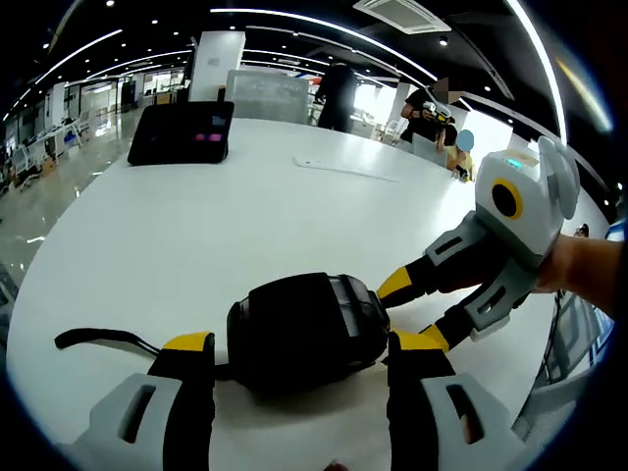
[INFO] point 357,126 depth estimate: 2908 mm.
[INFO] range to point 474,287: 253 mm.
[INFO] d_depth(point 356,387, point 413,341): 45 mm.
